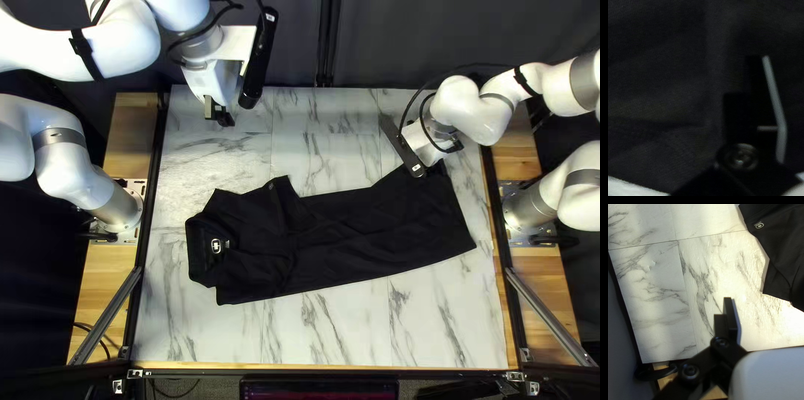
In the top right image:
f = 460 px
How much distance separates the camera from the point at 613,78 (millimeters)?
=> approximately 175 millimeters
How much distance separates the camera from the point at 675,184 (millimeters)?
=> approximately 199 millimeters
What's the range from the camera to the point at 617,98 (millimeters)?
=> approximately 179 millimeters
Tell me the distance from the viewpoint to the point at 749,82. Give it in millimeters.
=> approximately 129 millimeters
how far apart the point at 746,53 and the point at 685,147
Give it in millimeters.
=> approximately 49 millimeters
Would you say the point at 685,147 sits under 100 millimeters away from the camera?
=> no
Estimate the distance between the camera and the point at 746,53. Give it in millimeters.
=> approximately 165 millimeters
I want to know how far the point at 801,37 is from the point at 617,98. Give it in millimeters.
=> approximately 73 millimeters
